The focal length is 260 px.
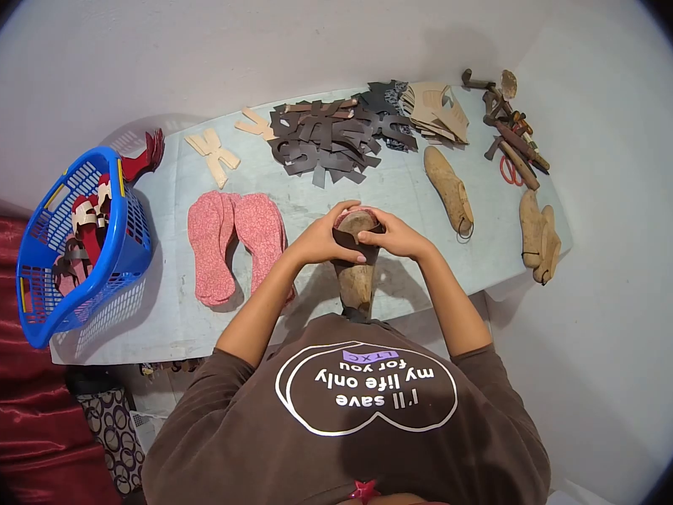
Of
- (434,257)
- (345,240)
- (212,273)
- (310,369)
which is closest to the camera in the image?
(310,369)

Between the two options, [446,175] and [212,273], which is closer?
[212,273]

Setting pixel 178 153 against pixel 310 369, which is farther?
pixel 178 153

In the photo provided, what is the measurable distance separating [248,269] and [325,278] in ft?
0.597

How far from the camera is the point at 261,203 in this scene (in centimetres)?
55.0

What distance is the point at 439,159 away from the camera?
630mm

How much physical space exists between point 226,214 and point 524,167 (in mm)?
873

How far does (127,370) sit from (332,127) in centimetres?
163.1

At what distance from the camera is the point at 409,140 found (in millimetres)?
651

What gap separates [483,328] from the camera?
1.116ft

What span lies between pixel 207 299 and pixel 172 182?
37.9 cm

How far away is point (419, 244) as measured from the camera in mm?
386

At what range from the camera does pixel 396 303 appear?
0.575 m

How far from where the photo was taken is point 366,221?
405mm

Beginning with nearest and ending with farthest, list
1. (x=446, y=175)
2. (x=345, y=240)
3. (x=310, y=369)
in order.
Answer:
(x=310, y=369) → (x=345, y=240) → (x=446, y=175)

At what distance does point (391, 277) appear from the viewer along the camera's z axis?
0.591 m

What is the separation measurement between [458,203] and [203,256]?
61.2 centimetres

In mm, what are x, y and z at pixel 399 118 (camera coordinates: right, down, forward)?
(180, -375, 646)

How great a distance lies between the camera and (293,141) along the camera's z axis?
645 mm

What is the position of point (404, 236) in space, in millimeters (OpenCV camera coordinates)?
(104, -25, 391)

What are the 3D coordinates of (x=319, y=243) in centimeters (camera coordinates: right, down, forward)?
(-2.7, -1.4, 40.1)

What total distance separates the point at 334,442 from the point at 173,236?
0.639 meters
